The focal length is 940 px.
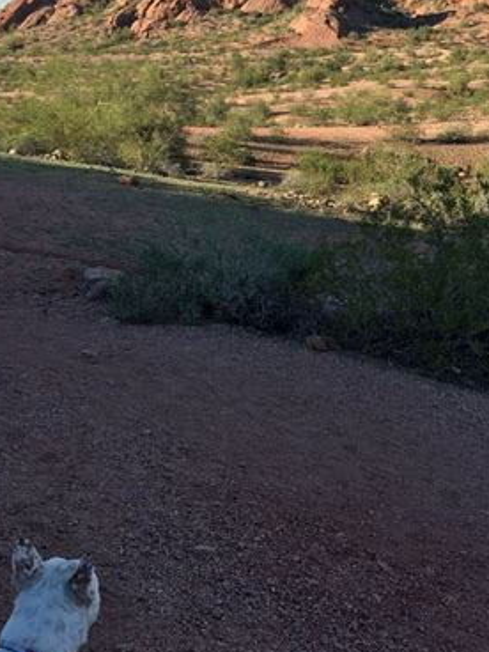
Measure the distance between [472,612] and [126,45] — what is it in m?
78.0

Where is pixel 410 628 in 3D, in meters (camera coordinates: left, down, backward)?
(-0.79, 1.43, -4.55)

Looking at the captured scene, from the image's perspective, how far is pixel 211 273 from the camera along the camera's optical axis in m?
9.84

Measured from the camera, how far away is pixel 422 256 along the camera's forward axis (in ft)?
33.8

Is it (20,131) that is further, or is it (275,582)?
(20,131)

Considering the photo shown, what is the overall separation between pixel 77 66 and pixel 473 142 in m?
35.5

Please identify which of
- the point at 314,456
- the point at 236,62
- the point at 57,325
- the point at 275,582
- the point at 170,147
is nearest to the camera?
the point at 275,582

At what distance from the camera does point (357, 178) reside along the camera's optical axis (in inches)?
837

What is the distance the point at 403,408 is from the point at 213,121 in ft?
84.6

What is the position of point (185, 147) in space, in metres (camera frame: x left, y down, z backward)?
(1.60, -4.81, -25.35)

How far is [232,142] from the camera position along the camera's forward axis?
25.6 m

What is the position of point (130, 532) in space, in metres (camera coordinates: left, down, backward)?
(0.59, 1.07, -5.01)

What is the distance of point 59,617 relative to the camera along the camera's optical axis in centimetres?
287

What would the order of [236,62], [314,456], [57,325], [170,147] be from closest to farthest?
[314,456] → [57,325] → [170,147] → [236,62]

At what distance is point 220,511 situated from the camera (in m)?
5.39

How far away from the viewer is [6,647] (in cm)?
277

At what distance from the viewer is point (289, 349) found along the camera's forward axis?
8.98m

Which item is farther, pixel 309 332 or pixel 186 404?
pixel 309 332

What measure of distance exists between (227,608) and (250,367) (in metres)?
3.87

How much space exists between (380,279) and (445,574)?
16.0ft

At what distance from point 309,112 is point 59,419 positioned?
101 feet

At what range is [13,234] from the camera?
13.0m

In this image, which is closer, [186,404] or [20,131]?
[186,404]
